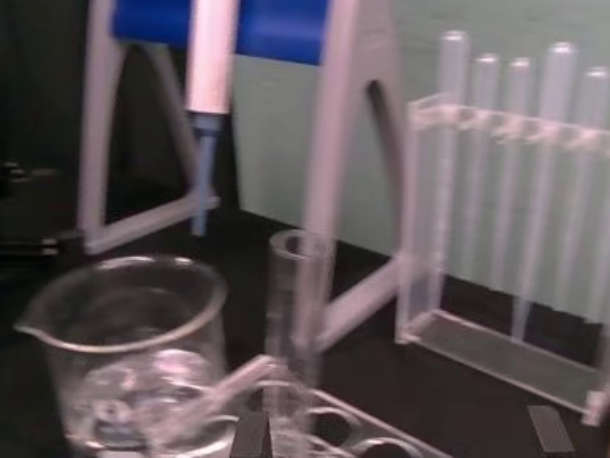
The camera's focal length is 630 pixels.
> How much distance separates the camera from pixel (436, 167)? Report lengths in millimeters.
428
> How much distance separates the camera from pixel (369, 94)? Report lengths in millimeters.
464
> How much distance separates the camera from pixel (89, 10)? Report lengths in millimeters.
914
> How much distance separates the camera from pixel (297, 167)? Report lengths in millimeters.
1088
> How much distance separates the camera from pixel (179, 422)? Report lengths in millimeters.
308
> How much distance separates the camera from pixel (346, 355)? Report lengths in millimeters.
481
